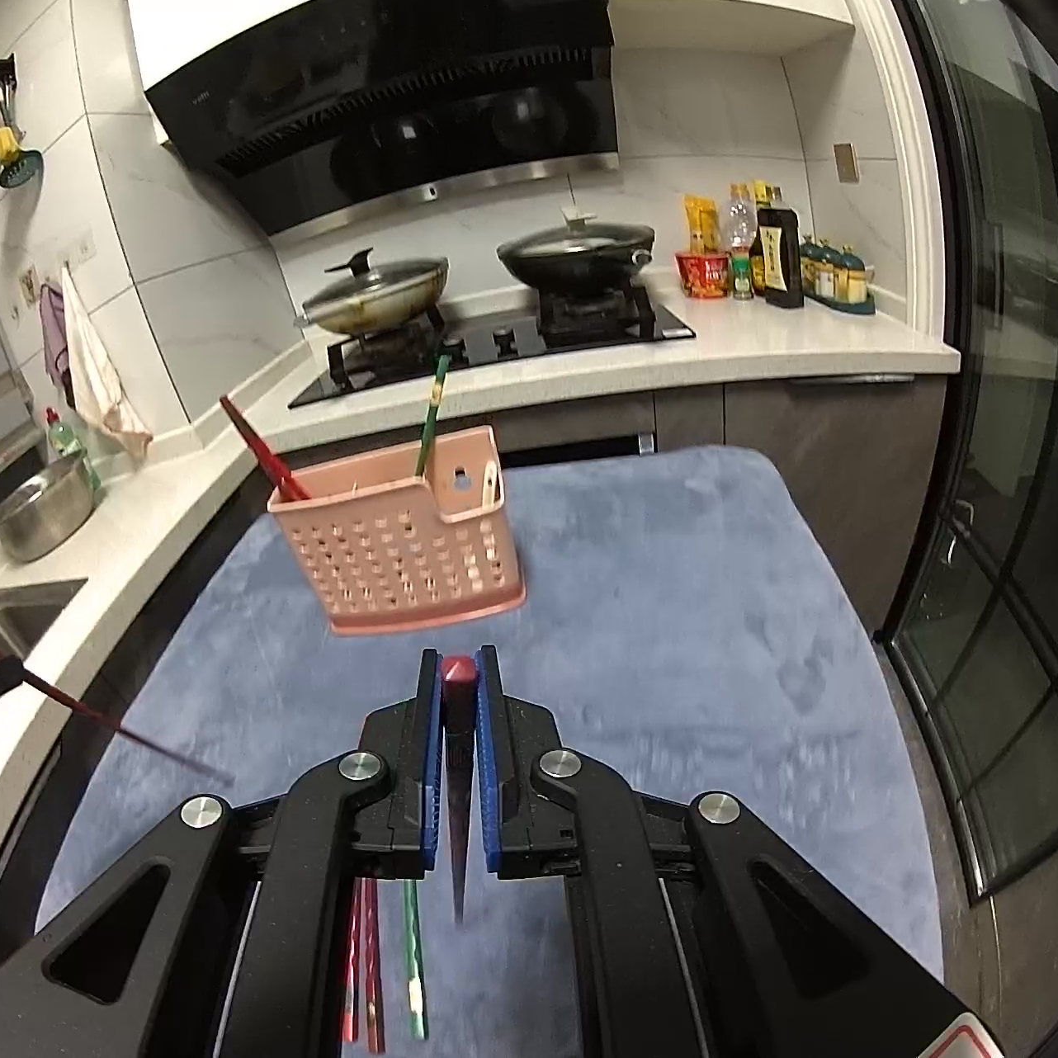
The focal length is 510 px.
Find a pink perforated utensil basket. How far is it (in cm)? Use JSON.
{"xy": [413, 547], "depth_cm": 40.3}
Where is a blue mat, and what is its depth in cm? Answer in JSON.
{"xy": [664, 646], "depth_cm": 36.8}
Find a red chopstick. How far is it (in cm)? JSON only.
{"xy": [264, 460], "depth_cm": 41.1}
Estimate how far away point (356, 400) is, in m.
0.86
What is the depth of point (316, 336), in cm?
131.3
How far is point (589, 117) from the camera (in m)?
0.79
